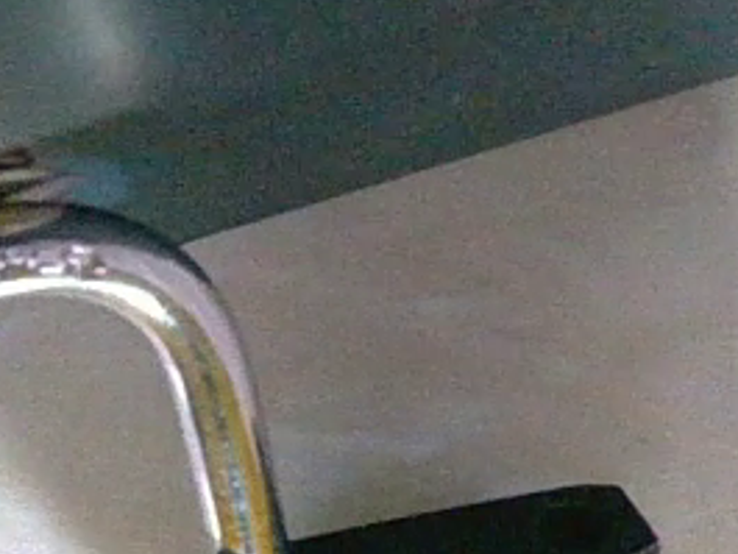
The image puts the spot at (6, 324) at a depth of 9.8 centimeters.
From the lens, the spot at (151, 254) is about 6.5 centimeters away.
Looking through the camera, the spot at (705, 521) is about 9.4 centimeters away.
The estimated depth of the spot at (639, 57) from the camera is 7.7 centimeters.
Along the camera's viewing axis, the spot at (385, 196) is 9.7 centimeters out.
